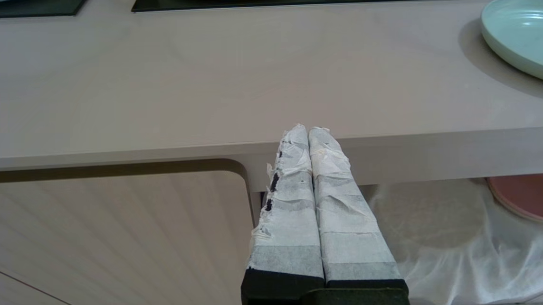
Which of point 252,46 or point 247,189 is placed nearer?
point 247,189

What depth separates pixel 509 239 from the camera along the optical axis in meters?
0.659

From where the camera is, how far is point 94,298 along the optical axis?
2.031 ft

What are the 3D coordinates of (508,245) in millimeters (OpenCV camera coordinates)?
(521, 205, 657)

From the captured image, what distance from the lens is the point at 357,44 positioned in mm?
393

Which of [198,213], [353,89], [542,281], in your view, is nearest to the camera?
[353,89]

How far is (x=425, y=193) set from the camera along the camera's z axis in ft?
2.409

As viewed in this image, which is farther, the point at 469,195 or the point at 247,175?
the point at 469,195

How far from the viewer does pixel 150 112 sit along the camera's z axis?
0.329m

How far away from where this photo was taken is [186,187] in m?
0.338

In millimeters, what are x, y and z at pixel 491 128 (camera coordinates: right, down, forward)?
(214, -24, 294)

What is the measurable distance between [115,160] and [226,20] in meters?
0.252

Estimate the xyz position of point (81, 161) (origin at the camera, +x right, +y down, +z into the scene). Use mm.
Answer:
(-185, 8, 307)

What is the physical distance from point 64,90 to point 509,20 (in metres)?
0.581

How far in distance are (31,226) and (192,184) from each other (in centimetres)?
23.2

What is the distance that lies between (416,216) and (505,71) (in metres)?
0.433

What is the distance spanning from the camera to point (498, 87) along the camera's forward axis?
1.088 ft

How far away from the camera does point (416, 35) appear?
40.2cm

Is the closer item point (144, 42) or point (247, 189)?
point (247, 189)

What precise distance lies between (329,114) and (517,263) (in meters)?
0.655

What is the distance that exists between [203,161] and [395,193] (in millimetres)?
570

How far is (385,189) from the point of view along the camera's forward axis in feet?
2.451

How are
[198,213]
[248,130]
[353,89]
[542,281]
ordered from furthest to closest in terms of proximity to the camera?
[542,281]
[198,213]
[353,89]
[248,130]
